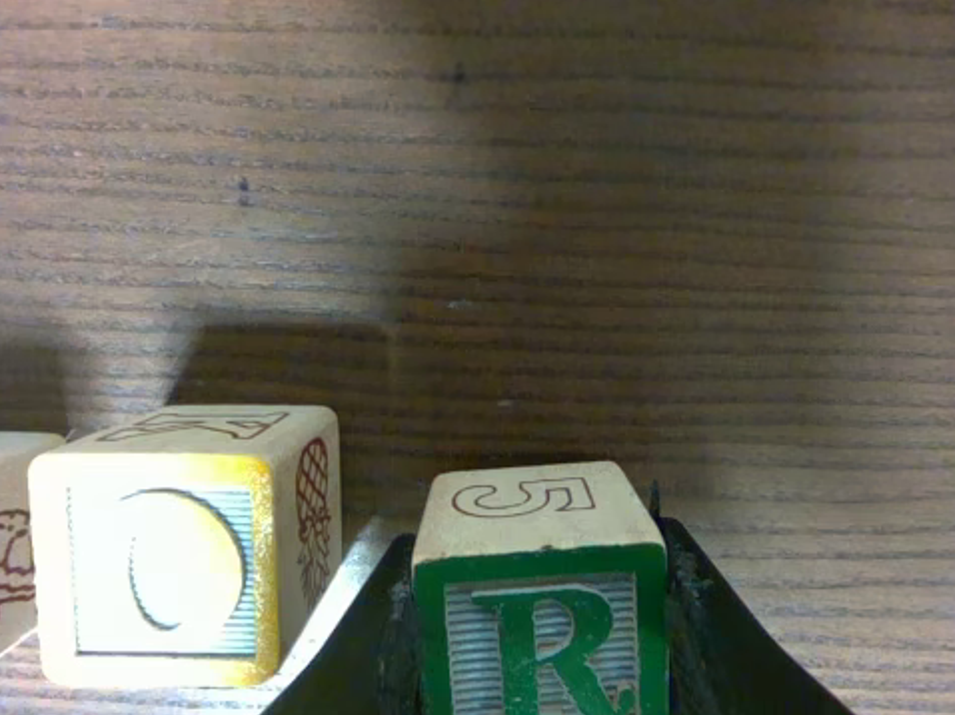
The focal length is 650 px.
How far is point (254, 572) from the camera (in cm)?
7.9
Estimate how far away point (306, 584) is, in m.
0.090
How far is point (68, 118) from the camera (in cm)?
10.1
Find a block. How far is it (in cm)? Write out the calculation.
Position in the image: (540, 554)
Endpoints: (414, 592), (664, 588)
Size in the image = √((664 − 414)² + (592 − 588)²) = 250 px
Physical size ≈ 2.9 cm
Distance from the camera = focal length × physical size ÷ size in the image = 650 × 2.9 ÷ 250 = 7.5 cm
